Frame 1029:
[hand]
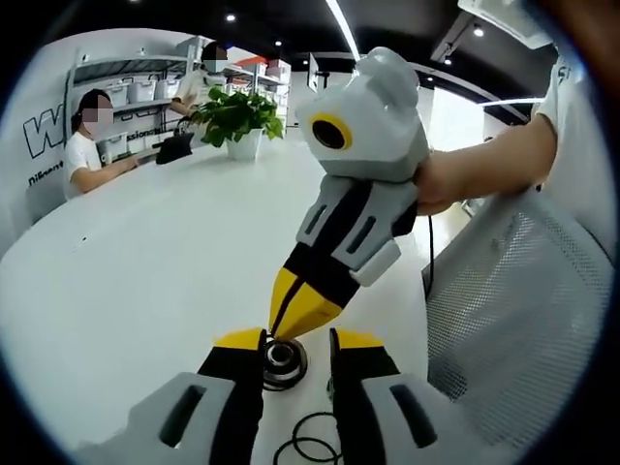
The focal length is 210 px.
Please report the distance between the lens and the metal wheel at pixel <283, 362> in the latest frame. 131 millimeters.
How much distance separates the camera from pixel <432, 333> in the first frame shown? 194 millimeters.
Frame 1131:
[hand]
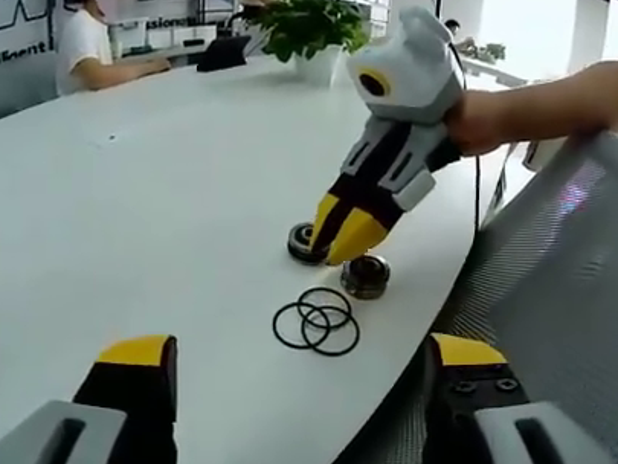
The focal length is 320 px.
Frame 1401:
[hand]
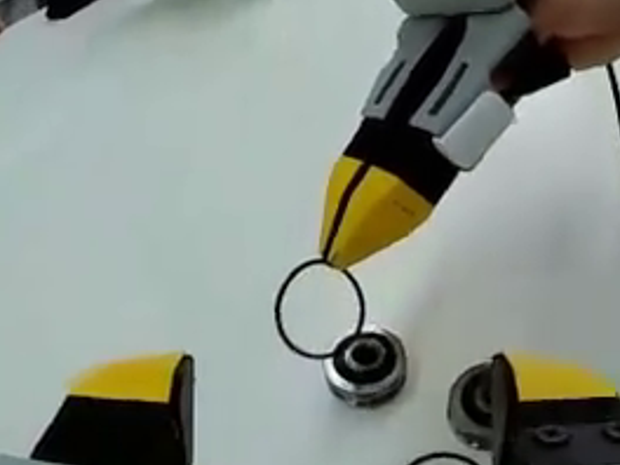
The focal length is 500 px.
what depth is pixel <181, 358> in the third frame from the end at 132 millimeters.
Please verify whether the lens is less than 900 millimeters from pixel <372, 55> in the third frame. Yes.
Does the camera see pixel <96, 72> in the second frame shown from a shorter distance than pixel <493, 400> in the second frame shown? No.
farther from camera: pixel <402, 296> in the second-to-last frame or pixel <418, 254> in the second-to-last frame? Pixel <418, 254> in the second-to-last frame.
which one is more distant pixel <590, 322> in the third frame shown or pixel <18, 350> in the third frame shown Pixel <18, 350> in the third frame shown.
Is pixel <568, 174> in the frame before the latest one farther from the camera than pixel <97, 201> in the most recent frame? No.
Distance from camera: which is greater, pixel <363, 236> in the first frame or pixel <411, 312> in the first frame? Pixel <411, 312> in the first frame.
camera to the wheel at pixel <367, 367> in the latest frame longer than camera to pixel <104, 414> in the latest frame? Yes.
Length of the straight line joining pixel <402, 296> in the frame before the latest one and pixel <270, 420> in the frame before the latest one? 155 millimeters.
